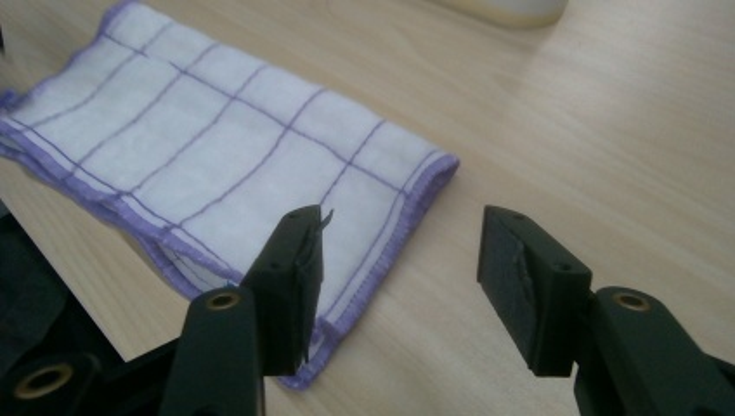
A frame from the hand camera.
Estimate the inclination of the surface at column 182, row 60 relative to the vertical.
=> 76°
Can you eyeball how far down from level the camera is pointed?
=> 58°
